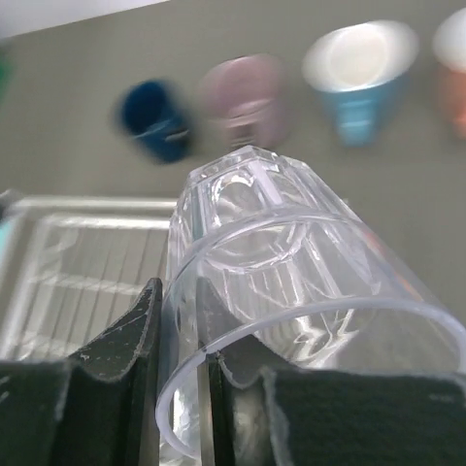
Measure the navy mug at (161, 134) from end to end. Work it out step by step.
Actual span: about 11.2 cm
Opposite edges: (134, 87), (176, 160)
Span in pixels = sqrt((176 - 134)^2 + (160 - 87)^2) = 84 px
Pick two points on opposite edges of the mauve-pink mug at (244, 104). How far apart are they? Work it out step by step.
Actual span: about 10.2 cm
Opposite edges: (241, 58), (248, 144)
Span in pixels = sqrt((248 - 241)^2 + (144 - 58)^2) = 86 px
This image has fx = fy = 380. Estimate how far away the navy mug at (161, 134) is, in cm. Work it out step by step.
Distance from the camera = focal length * actual span / span in pixels = 380 * 11.2 / 84 = 50.7 cm
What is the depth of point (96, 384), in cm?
4.2
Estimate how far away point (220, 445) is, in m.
0.07
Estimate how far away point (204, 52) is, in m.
0.60
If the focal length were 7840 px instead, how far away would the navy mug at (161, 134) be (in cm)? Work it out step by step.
Distance from the camera = focal length * actual span / span in pixels = 7840 * 11.2 / 84 = 1045.3 cm
